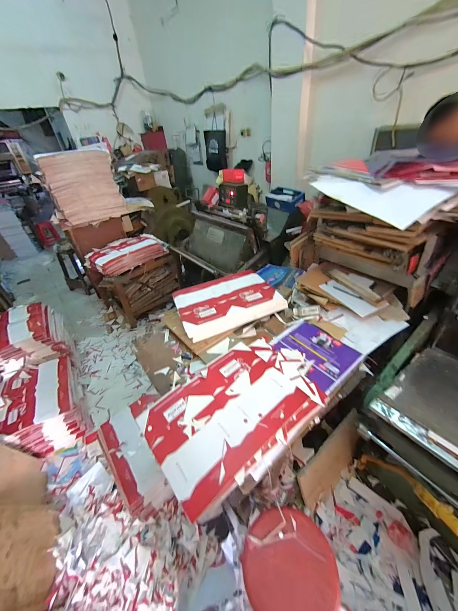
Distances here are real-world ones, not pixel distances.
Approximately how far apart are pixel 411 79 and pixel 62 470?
3.483m

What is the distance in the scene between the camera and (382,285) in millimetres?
1246

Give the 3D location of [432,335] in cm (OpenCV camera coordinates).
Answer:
(97.7, 14.6, 114.5)

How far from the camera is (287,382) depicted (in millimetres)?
948

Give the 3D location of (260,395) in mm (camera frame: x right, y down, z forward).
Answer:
(123, 345, 916)

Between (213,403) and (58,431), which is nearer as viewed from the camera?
(213,403)

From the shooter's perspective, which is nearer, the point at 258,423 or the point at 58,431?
the point at 258,423

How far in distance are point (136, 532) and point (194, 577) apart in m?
0.367

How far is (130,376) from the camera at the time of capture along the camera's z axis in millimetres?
2057

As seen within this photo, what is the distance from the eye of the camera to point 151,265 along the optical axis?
2336 mm

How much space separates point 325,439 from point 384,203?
109.7cm

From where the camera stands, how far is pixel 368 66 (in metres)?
1.769

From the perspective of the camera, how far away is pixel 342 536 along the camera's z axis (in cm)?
115.0

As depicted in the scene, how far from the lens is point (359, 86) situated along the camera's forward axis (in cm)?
185.7

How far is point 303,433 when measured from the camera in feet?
2.746

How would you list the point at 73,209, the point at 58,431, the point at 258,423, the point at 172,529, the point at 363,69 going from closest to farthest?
the point at 258,423 → the point at 172,529 → the point at 58,431 → the point at 363,69 → the point at 73,209

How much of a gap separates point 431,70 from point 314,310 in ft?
5.881

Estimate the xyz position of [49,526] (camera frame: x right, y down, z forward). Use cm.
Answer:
(-92.4, 114.0, 122.7)

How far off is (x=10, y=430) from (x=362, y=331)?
215.0 centimetres

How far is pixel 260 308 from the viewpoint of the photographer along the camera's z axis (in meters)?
1.277

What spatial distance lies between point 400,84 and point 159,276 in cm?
243.5

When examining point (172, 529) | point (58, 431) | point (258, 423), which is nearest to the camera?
point (258, 423)
